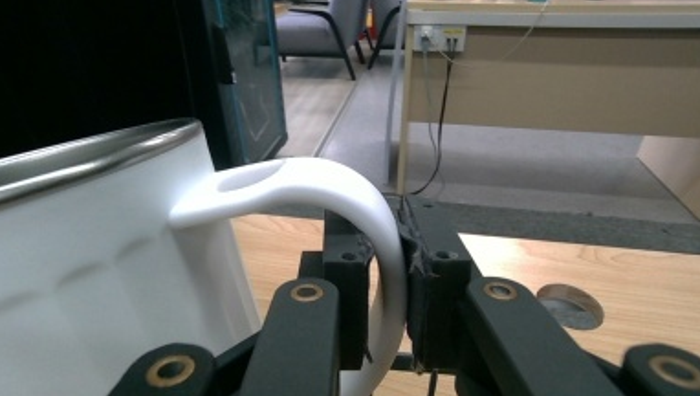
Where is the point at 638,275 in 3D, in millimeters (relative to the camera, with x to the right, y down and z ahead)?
(252, 68, 346)

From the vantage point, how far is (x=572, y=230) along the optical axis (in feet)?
4.957

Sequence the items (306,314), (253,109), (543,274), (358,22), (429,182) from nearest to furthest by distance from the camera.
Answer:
(306,314)
(543,274)
(253,109)
(429,182)
(358,22)

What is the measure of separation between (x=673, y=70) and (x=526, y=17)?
52.0cm

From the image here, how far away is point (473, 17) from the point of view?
1272 millimetres

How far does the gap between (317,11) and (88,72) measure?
6.369 feet

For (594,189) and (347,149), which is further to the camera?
(347,149)

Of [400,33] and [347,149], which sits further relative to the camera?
[347,149]

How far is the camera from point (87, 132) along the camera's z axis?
1.244 metres

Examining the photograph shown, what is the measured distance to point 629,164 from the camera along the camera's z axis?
1.957 meters

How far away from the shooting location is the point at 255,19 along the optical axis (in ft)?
5.344

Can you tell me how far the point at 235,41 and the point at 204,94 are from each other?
12.09 inches

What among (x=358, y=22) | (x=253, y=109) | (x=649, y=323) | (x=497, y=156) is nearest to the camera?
(x=649, y=323)

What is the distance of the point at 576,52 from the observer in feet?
4.253

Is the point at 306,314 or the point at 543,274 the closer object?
the point at 306,314

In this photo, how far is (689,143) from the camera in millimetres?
1667

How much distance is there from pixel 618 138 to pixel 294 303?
265.0 centimetres

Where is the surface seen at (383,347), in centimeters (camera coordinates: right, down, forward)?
(0.8, 3.6, 9.6)

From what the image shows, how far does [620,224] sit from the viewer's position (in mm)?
1536

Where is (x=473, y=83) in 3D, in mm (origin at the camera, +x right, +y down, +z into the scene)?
(429, -398, 1391)

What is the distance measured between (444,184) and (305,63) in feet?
7.494

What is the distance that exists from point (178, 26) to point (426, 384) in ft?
3.991

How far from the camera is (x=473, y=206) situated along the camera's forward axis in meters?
1.669
